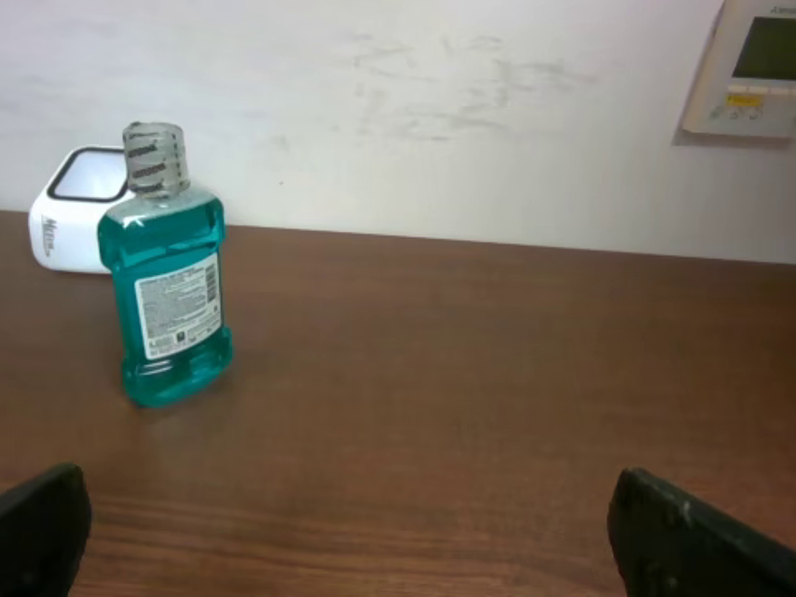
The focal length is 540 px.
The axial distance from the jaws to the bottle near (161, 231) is 220mm.
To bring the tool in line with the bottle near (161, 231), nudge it left.
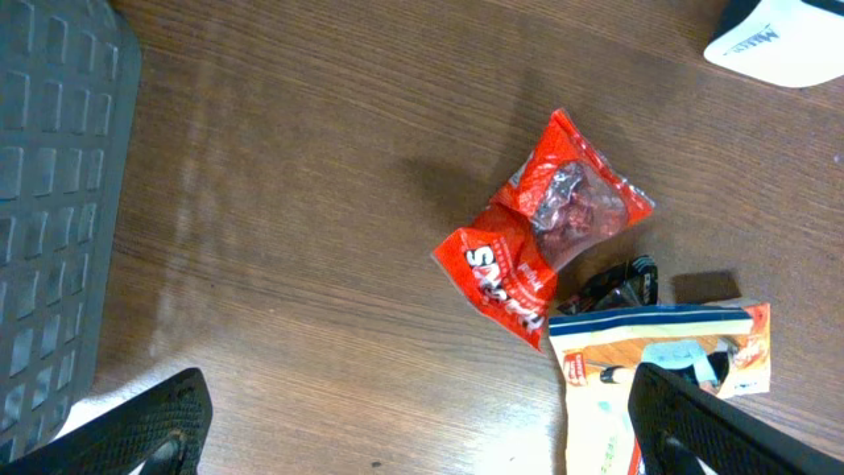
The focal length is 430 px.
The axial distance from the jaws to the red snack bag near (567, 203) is 217mm.
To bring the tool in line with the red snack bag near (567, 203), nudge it right.
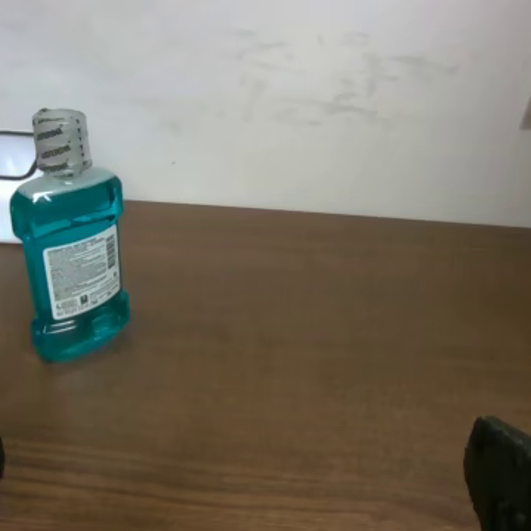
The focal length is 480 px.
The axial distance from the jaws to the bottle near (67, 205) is 220mm.
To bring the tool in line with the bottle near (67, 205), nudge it left.
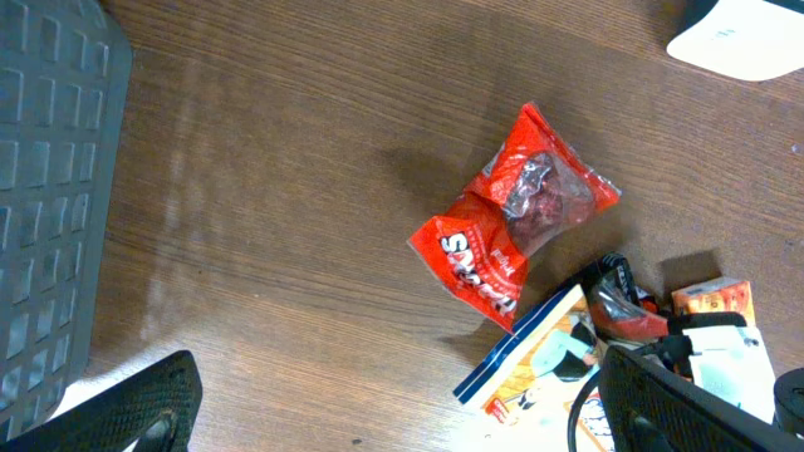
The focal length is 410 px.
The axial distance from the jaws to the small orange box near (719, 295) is 200mm.
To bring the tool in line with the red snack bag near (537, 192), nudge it right.
